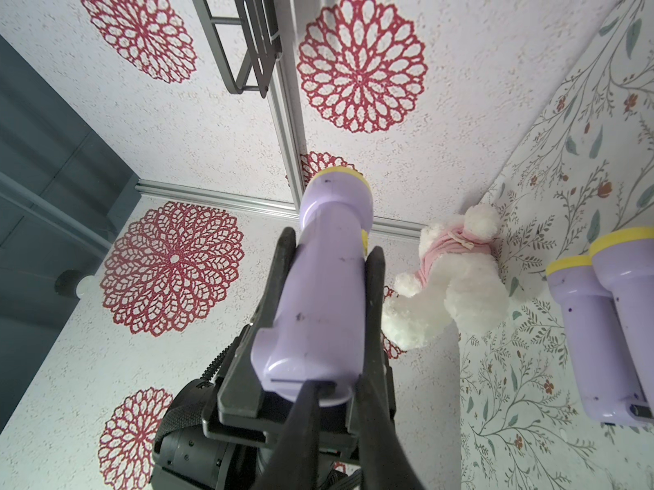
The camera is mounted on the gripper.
[INFO] farther from viewpoint the spot at pixel column 628, row 246 vs the spot at pixel column 168, row 273: The spot at pixel column 168, row 273.
[INFO] the spot at pixel column 237, row 393 camera range: 12.5 cm.
[INFO] nearer the camera, the spot at pixel column 247, row 70 or the spot at pixel column 197, row 365: The spot at pixel column 247, row 70.
